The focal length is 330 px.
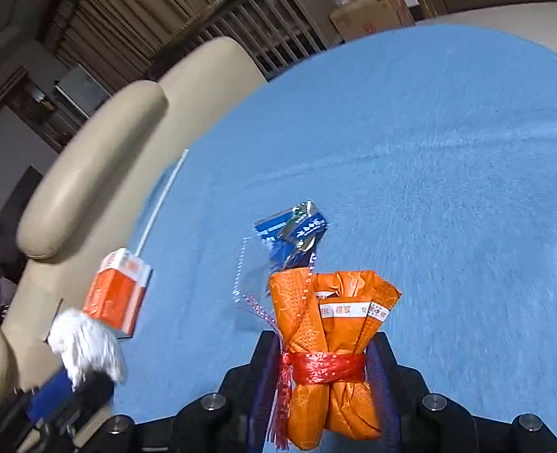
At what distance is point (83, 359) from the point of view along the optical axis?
13.5 cm

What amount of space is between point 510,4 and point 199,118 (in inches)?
94.93

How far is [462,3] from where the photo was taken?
1.761 meters

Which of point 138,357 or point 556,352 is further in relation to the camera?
point 138,357

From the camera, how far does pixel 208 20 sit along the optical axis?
1.967 meters

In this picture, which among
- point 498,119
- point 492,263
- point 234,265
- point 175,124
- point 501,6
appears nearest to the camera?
point 492,263

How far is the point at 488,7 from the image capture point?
1643 millimetres

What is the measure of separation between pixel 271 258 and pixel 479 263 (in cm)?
20.7

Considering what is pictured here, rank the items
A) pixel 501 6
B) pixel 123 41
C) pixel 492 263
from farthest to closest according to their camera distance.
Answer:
pixel 123 41, pixel 501 6, pixel 492 263

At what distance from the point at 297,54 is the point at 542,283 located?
2254 mm

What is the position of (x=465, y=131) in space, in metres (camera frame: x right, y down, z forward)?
(0.197, -0.107, 0.299)

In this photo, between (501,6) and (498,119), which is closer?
(498,119)

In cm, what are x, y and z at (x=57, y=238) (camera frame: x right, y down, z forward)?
(-46.3, 1.5, 56.8)

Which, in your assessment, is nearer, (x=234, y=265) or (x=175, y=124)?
(x=234, y=265)

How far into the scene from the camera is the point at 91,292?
47.5 cm

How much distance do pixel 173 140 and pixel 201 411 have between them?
2.721 feet

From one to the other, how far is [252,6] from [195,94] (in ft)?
4.683

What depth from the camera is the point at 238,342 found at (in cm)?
31.9

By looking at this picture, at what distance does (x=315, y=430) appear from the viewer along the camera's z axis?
0.301ft

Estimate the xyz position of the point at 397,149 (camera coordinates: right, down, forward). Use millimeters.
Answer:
(132, -89, 345)

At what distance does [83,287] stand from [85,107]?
151.94 inches

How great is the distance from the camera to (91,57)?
3.253 m

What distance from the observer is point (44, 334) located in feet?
1.728
